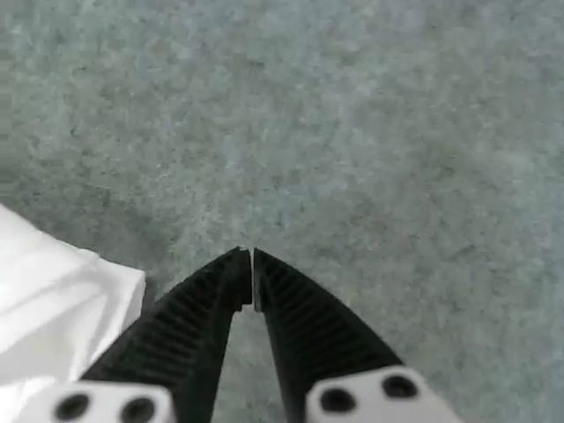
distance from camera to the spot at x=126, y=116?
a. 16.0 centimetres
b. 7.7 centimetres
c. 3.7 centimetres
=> a
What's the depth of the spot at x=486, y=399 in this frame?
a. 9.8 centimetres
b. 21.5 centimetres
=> b
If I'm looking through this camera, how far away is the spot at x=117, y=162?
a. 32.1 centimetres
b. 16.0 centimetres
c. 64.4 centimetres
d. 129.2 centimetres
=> b
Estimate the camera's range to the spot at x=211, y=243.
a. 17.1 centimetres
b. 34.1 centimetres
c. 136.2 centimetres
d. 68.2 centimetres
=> a
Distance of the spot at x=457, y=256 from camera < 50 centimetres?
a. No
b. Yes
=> b
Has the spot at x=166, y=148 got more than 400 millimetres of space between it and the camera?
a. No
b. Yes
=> a
